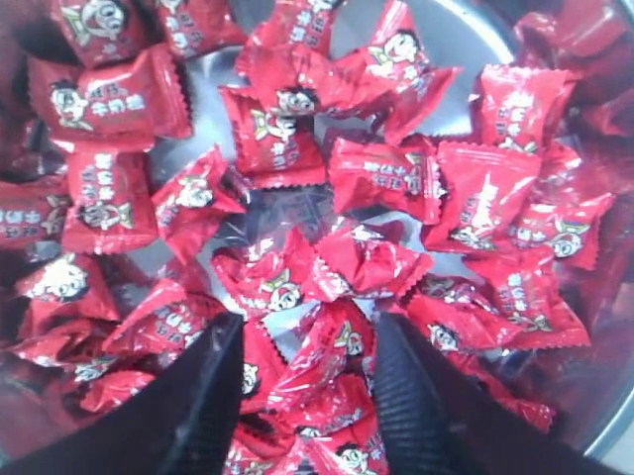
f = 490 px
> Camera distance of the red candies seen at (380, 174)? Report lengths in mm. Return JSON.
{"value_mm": 149}
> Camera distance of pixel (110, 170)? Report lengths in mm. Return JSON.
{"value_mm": 147}
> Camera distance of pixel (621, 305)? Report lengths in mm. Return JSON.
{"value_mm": 160}
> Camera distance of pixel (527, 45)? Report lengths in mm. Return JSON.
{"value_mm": 155}
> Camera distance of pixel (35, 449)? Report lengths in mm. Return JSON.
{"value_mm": 159}
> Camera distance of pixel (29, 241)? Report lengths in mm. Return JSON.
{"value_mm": 148}
